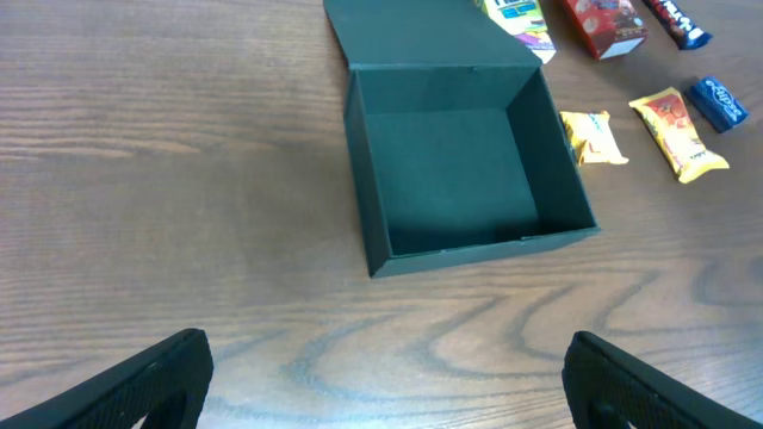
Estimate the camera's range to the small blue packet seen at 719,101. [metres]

0.512m

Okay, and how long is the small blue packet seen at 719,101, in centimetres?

7.5cm

